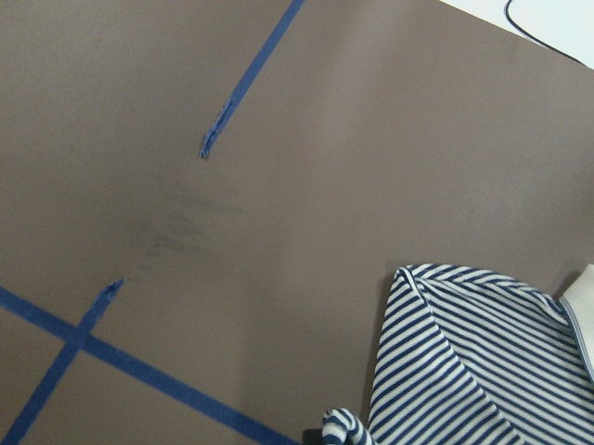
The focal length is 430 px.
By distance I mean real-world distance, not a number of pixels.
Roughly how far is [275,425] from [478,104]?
30.5 centimetres

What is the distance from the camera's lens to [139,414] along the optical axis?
255mm

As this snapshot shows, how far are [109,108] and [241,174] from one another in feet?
0.38

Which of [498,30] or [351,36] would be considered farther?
[498,30]

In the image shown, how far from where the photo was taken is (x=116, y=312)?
275 millimetres

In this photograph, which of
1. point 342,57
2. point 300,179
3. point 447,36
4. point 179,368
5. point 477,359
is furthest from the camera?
point 447,36

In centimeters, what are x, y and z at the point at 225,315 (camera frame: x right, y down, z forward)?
(-4.7, 5.9, 28.2)

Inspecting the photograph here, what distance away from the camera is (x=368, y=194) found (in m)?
0.33

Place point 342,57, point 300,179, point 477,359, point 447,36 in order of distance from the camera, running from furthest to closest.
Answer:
point 447,36, point 342,57, point 300,179, point 477,359

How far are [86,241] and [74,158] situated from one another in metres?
0.07

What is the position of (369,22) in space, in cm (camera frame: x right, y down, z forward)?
(6.6, -18.5, 39.4)

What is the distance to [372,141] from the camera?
0.35 meters

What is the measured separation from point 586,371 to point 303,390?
0.19m

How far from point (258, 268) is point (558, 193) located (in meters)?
0.25

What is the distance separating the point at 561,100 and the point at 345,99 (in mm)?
200

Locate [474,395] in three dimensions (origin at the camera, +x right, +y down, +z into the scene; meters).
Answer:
(0.114, 0.110, 0.277)

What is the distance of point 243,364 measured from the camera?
272 millimetres

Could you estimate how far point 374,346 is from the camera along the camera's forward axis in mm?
286

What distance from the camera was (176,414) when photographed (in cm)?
25.8

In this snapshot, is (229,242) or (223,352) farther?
(229,242)

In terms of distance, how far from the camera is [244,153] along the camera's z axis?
329 millimetres

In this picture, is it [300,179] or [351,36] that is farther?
[351,36]

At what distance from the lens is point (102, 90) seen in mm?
334
